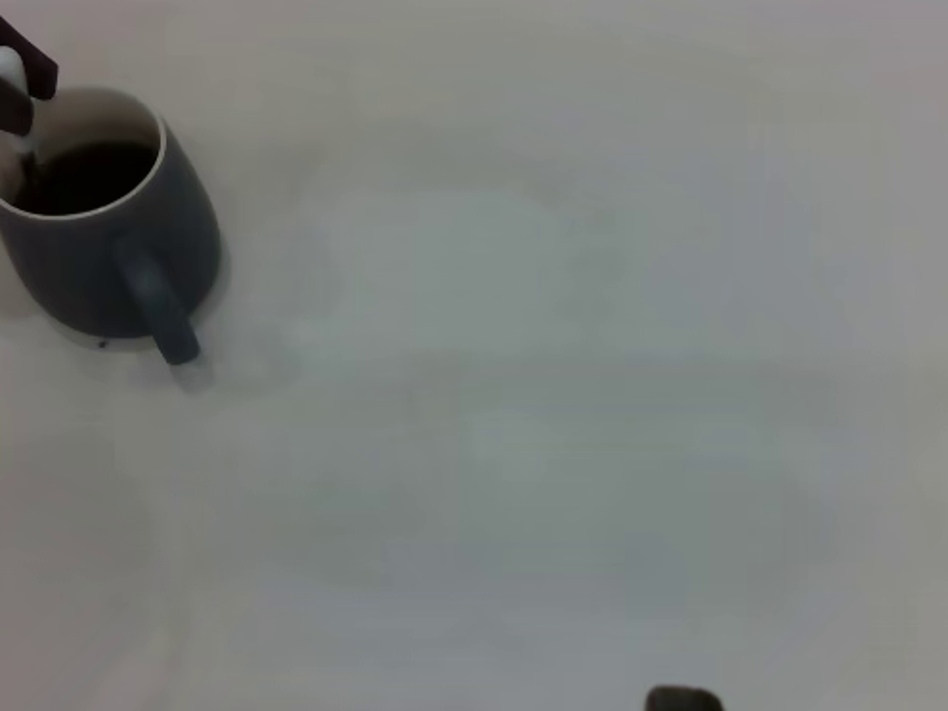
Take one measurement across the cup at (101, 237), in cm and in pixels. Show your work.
Real span ≈ 9.2 cm
Endpoints: (24, 280), (201, 183)
Apparent span = sqrt((201 - 24)^2 + (280 - 183)^2) = 202 px
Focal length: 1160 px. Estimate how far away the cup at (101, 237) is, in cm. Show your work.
Depth = focal length * real span / apparent span = 1160 * 9.2 / 202 = 52.8 cm
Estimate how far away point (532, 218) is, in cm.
59.7
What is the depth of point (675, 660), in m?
0.481
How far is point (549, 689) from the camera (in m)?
0.475
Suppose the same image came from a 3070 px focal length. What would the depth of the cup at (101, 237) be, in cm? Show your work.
Depth = focal length * real span / apparent span = 3070 * 9.2 / 202 = 139.8 cm
